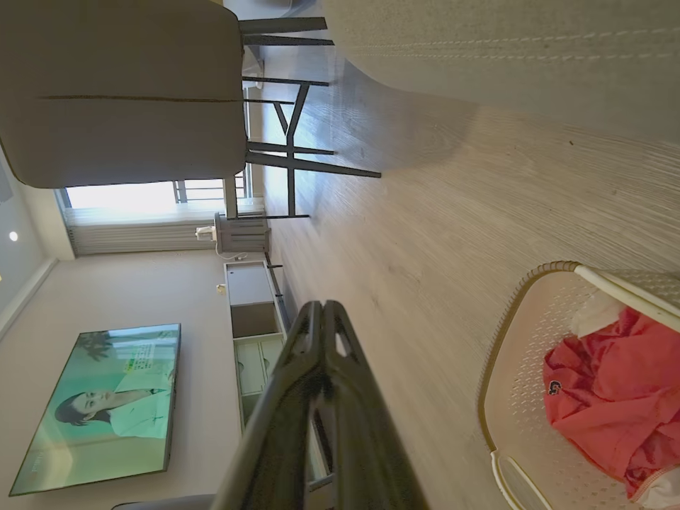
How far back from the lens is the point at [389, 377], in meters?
Its depth is about 1.17m.
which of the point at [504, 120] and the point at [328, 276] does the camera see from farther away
The more distant is the point at [328, 276].
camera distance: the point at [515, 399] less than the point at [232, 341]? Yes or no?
yes
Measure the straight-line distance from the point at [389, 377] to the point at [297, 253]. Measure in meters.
1.39m or so.
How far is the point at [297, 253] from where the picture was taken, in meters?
Maybe 2.41m.
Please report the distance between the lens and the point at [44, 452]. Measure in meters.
It's roughly 1.73m from the lens.
